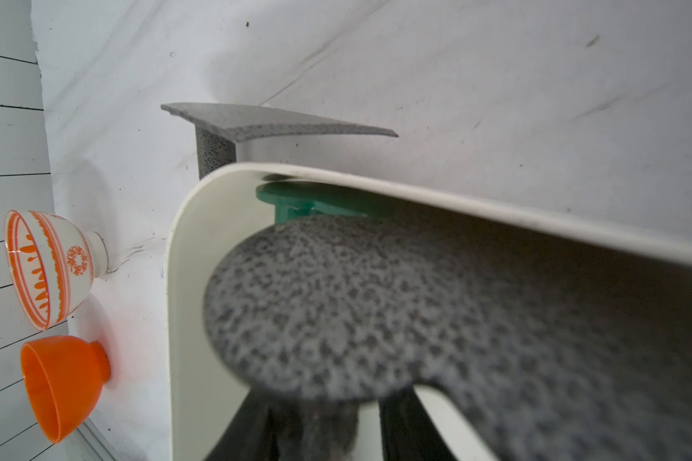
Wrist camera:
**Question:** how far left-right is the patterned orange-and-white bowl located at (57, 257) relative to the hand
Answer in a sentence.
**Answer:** The sideways correction needed to align the end effector with the patterned orange-and-white bowl is 10.0 in left.

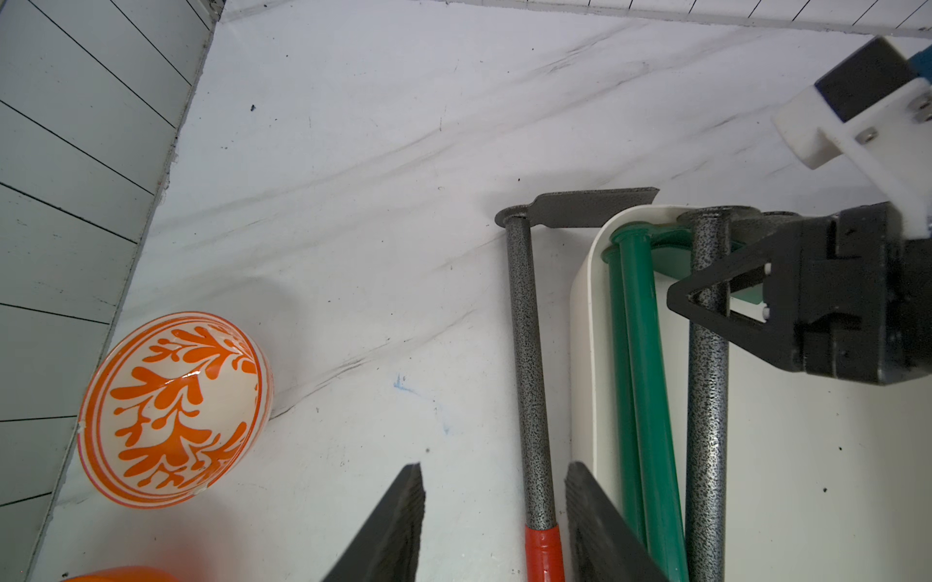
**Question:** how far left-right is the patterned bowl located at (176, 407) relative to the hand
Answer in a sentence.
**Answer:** The sideways correction needed to align the end effector with the patterned bowl is 8.9 in left.

